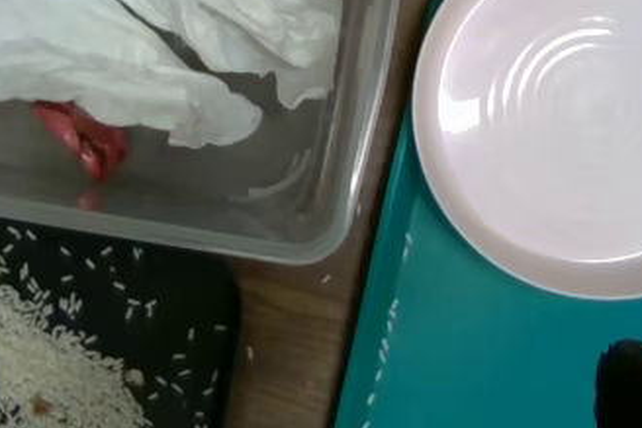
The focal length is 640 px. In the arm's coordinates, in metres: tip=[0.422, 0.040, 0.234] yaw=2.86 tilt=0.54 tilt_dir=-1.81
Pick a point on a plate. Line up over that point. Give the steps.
Plate: pixel (615, 81)
Spot straight below the gripper: (304, 267)
Offset right in the image: about 0.156 m
Offset up in the image: about 0.086 m
Image right, in the arm's axes = (cos(yaw), sin(yaw)) = (cos(2.86), sin(2.86)) = (-0.961, 0.278)
Image up, in the arm's axes = (-sin(yaw), cos(yaw)) = (-0.278, -0.961)
Move = offset right * image right + offset up * image up = 0.156 * (-0.961, 0.278) + 0.086 * (-0.278, -0.961) = (-0.174, -0.039) m
New position = tip + move = (0.422, 0.040) + (-0.174, -0.039) = (0.248, 0.001) m
Distance to move = sqrt((-0.174)^2 + (-0.039)^2) = 0.178 m
Already lined up (within 0.02 m)? 0.178 >= 0.02, so no
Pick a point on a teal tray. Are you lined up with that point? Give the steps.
Teal tray: pixel (472, 405)
Spot straight below the gripper: (304, 267)
Offset right in the image: about 0.084 m
Offset up in the image: about -0.080 m
Image right, in the arm's axes = (cos(yaw), sin(yaw)) = (cos(2.86), sin(2.86)) = (-0.961, 0.278)
Image up, in the arm's axes = (-sin(yaw), cos(yaw)) = (-0.278, -0.961)
Move = offset right * image right + offset up * image up = 0.084 * (-0.961, 0.278) + (-0.080) * (-0.278, -0.961) = (-0.058, 0.100) m
New position = tip + move = (0.422, 0.040) + (-0.058, 0.100) = (0.364, 0.140) m
Distance to move = sqrt((-0.058)^2 + 0.100^2) = 0.116 m
Lined up (within 0.02 m)? 0.116 >= 0.02, so no
